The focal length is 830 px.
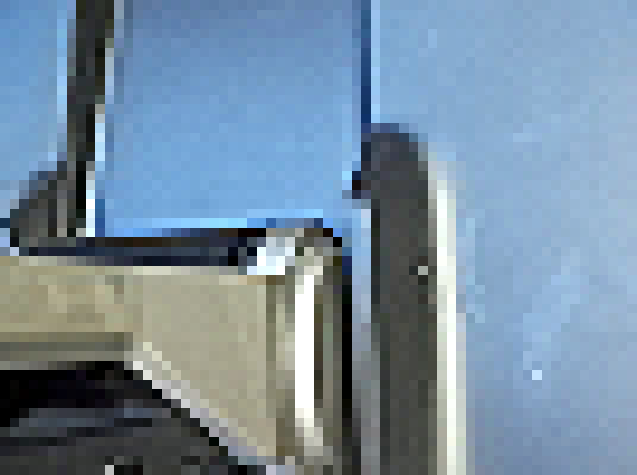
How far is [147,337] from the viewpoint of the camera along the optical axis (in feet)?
0.895

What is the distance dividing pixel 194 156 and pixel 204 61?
0.064 metres

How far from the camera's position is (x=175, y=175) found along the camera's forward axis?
0.501m

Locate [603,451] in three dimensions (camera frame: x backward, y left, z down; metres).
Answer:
(-0.381, -0.121, 0.092)

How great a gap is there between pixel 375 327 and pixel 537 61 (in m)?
0.153

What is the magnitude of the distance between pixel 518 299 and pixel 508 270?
0.046 ft

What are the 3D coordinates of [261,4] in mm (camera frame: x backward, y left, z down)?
(-517, 36, -146)

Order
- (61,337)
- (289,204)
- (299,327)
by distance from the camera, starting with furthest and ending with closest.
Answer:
1. (289,204)
2. (299,327)
3. (61,337)

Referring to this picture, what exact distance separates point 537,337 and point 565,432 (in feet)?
0.141

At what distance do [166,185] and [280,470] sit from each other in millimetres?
218

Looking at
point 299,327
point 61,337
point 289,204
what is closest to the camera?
point 61,337

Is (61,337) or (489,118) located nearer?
(61,337)

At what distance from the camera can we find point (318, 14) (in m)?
0.504

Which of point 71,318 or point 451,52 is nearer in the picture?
point 71,318

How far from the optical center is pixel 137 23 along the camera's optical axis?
1.777 feet

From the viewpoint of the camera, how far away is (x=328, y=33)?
49.8 centimetres

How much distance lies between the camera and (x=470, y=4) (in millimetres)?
438

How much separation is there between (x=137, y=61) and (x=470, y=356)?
285mm

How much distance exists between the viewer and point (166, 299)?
283 millimetres

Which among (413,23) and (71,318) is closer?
(71,318)

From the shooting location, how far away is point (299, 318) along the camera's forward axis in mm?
350

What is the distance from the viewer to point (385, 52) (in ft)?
1.466

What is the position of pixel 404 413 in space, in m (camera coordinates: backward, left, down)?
(-0.395, -0.038, 0.081)
